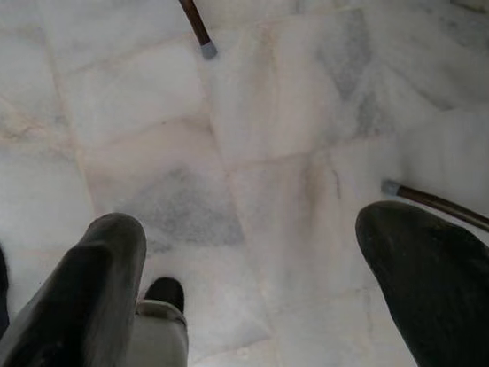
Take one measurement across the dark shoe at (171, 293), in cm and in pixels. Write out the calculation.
Real size ~ 5.9 cm
Edges: (151, 286), (183, 297)
Apparent size = sqrt((183 - 151)**2 + (297 - 286)**2) = 34 px
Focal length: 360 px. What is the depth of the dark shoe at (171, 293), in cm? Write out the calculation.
Distance = focal length * real size / apparent size = 360 * 5.9 / 34 = 62.5 cm
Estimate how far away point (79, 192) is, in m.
0.657
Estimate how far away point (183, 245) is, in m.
0.647
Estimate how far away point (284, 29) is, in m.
0.691
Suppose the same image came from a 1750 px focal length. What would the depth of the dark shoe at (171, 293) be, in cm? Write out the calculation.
Distance = focal length * real size / apparent size = 1750 * 5.9 / 34 = 303.7 cm
